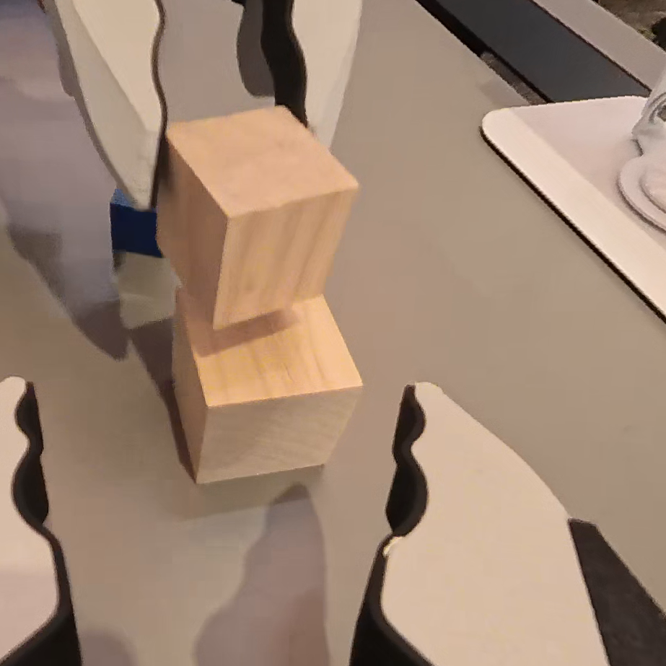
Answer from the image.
the point at column 333, row 230 depth estimate = 0.16 m
camera-to-point at column 7, row 326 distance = 0.22 m
real distance the point at column 664, row 338 to the point at column 494, row 305 = 0.08 m
